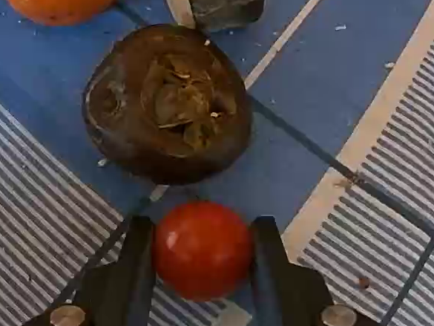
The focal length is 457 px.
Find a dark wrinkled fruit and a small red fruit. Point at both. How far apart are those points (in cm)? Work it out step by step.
Dark wrinkled fruit: pixel (168, 102), depth ≈ 11.8 cm
Small red fruit: pixel (202, 251), depth ≈ 10.6 cm
Difference in the image plane ≈ 3.7 cm
Depth difference = 11.8 − 10.6 = 1.2 cm
Total distance = √(difference in the image plane² + depth difference²) = √(3.7² + 1.2²) = 3.9 cm
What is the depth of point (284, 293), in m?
0.087
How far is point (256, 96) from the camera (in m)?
0.143
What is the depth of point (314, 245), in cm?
12.7
